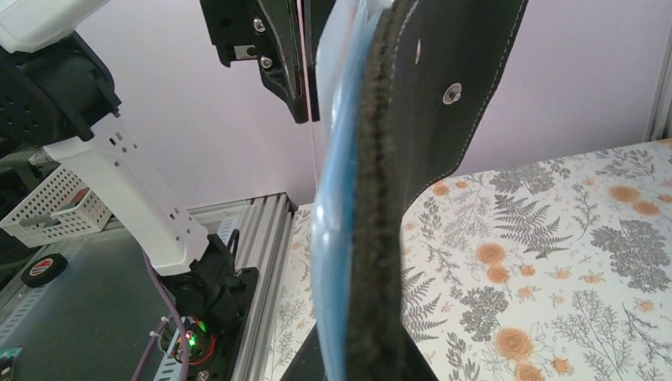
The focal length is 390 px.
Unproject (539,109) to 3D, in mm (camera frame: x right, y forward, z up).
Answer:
(367, 682, 146)

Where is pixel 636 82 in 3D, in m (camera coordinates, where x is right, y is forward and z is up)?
(0.516, 0.638, 0.186)

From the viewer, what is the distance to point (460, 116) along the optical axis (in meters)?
0.123

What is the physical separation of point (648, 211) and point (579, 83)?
24.3 centimetres

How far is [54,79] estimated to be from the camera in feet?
1.144

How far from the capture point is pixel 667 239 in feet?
1.633

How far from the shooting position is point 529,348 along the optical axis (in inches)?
17.25

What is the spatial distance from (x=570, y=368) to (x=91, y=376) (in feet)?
2.118

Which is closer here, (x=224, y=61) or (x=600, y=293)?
(x=224, y=61)

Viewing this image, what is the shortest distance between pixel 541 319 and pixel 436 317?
0.420ft

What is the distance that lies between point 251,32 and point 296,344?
0.438 metres

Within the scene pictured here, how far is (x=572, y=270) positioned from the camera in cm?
50.2

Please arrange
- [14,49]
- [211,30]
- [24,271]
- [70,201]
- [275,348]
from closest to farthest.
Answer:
1. [211,30]
2. [14,49]
3. [275,348]
4. [24,271]
5. [70,201]

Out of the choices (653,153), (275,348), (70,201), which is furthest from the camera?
(70,201)

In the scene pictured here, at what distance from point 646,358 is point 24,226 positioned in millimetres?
1144

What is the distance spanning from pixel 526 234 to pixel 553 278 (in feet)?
0.285

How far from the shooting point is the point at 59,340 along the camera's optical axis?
2.165ft

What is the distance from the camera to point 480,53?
0.372 feet

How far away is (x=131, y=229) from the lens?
0.452 meters

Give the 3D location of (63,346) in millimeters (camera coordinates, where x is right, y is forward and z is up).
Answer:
(-442, 647, -253)

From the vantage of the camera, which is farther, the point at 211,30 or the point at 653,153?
the point at 653,153

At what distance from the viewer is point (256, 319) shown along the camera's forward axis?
23.15 inches
